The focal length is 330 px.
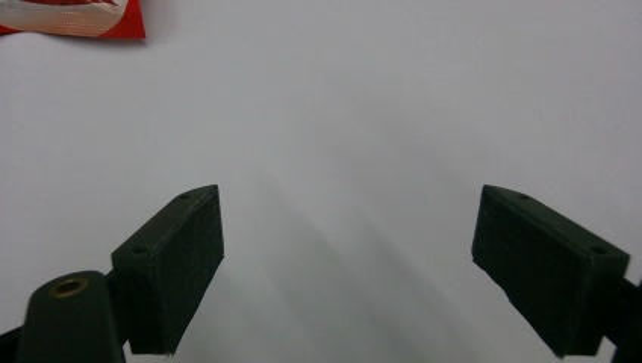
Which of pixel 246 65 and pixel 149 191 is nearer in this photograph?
pixel 149 191

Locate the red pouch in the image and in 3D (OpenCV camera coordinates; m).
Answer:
(74,18), at (-0.120, -0.079, 0.159)

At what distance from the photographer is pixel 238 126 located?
0.510 feet

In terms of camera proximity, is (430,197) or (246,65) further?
(246,65)

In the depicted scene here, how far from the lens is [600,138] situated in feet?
0.594

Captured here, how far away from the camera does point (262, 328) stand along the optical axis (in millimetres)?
116

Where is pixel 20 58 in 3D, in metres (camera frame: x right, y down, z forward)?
(-0.146, -0.060, 0.159)

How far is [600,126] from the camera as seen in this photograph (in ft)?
0.608

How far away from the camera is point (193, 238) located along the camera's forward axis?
0.255 ft

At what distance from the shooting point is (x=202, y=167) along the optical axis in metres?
0.143

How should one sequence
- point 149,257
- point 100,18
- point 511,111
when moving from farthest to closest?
point 511,111, point 100,18, point 149,257

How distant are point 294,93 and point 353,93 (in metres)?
0.031

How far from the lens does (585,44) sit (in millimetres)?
221

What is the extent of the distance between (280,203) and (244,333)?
52 millimetres

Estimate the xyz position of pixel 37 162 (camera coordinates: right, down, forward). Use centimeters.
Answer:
(-11.7, -0.8, 13.5)

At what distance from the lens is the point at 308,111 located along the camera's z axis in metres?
0.165

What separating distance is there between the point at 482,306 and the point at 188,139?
0.469 ft

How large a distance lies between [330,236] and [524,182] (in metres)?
0.102
